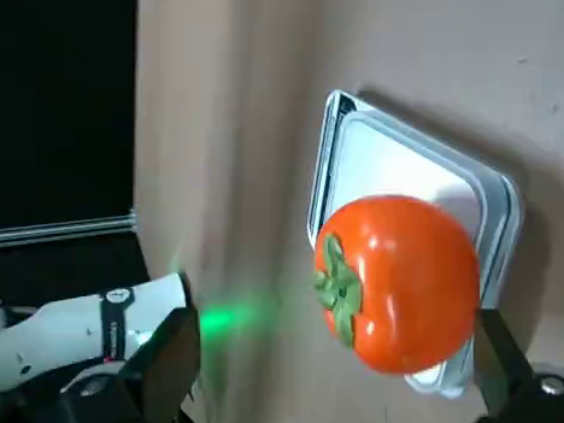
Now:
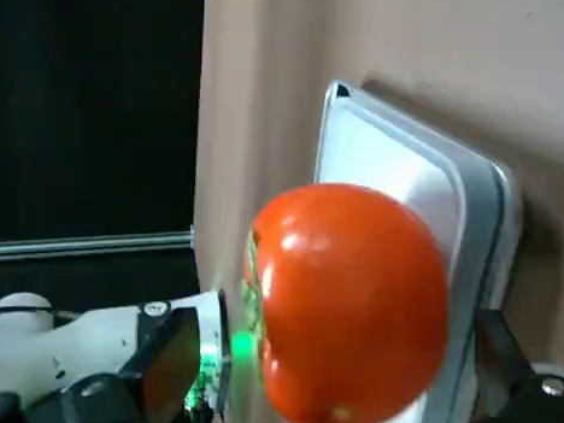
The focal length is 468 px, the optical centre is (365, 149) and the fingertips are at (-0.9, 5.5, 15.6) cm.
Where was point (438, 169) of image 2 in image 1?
[462, 180]
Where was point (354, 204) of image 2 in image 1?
[415, 213]
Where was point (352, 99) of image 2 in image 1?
[365, 113]
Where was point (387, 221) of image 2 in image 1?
[437, 224]
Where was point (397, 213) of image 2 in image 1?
[441, 218]
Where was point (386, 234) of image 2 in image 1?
[441, 234]
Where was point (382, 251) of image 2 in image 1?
[440, 246]
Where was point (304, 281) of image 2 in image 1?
[389, 271]
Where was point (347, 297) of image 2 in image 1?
[418, 282]
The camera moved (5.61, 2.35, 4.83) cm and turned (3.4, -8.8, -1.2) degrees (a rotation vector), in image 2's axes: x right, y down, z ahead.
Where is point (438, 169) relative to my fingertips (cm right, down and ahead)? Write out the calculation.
Same point in image 1: (462, 180)
Lens distortion: small
With the camera's turn undone = (462, 180) rotated by (-3.4, 8.8, 1.2) degrees = (540, 213)
Shift in x = 540 − 438 = 102 px
Pixels from centre = 540 − 365 = 175 px
Depth = (focal length × move right − pixels from centre × move ahead) ÷ shift = (468 × 5.61 − 175 × 4.83) ÷ 102 = (2625.48 − 845.25) ÷ 102 = 1780.23 ÷ 102 = 17.5 cm
Right of the camera = (x − centre x) × depth ÷ focal length = (438 − 365) × 17.5 ÷ 468 = 2.7 cm
Down from the camera = (y − centre y) × depth ÷ focal length = (169 − 149) × 17.5 ÷ 468 = 0.7 cm
Offset = (right, down, depth) − fingertips = (2.7, 0.7, 17.5) − (-0.9, 5.5, 15.6) = (3.6, -4.8, 1.9) cm
Between the fingers? no
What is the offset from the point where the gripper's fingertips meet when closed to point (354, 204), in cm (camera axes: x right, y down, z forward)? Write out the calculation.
Same point in image 1: (415, 213)
Lens distortion: small
With the camera's turn undone = (415, 213) rotated by (-3.4, 8.8, 1.2) degrees = (489, 246)
Shift in x = 489 − 354 = 135 px
Pixels from centre = 489 − 365 = 124 px
Depth = (focal length × move right − pixels from centre × move ahead) ÷ shift = (468 × 5.61 − 124 × 4.83) ÷ 135 = (2625.48 − 598.92) ÷ 135 = 2026.56 ÷ 135 = 15.0 cm
Right of the camera = (x − centre x) × depth ÷ focal length = (354 − 365) × 15.0 ÷ 468 = -0.4 cm
Down from the camera = (y − centre y) × depth ÷ focal length = (204 − 149) × 15.0 ÷ 468 = 1.8 cm
Offset = (right, down, depth) − fingertips = (-0.4, 1.8, 15.0) − (-0.9, 5.5, 15.6) = (0.5, -3.7, -0.6) cm
Between the fingers? no
